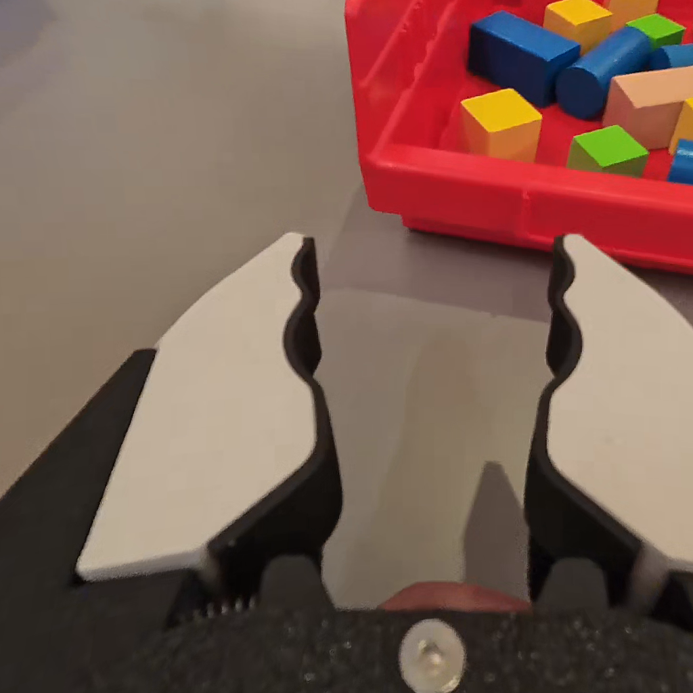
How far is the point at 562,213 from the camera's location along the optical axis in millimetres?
186

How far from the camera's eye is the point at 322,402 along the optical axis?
0.274ft

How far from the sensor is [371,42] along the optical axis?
0.598 ft

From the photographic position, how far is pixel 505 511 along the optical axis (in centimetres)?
17.5

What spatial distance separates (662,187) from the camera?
0.170 m

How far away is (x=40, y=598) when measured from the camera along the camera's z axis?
0.220 feet

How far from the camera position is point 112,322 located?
0.803 ft

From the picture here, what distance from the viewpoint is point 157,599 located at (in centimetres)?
6.5

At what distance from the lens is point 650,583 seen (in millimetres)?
61
